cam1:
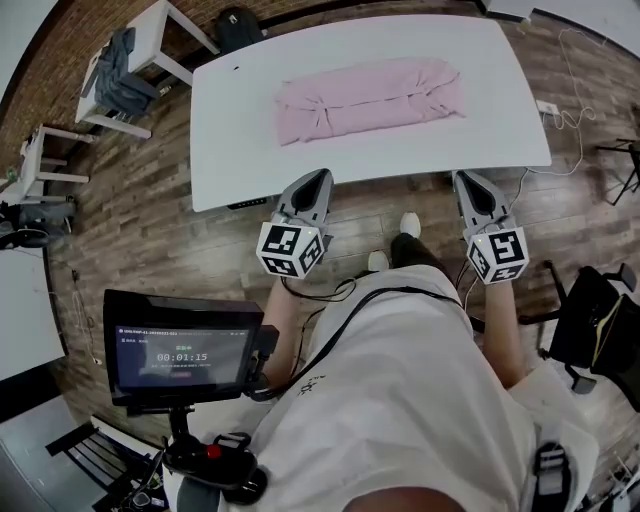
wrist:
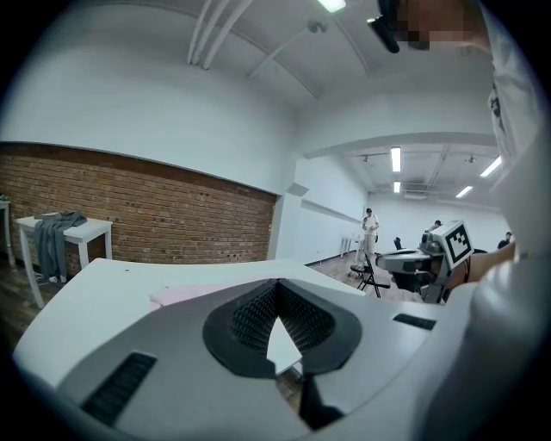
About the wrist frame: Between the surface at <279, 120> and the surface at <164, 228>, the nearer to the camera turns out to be the surface at <164, 228>.
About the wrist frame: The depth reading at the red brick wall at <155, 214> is 1.102 meters.
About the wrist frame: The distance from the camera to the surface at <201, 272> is 0.562 meters.
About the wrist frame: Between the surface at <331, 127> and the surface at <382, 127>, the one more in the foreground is the surface at <382, 127>.
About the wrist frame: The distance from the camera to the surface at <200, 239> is 1.466 meters.
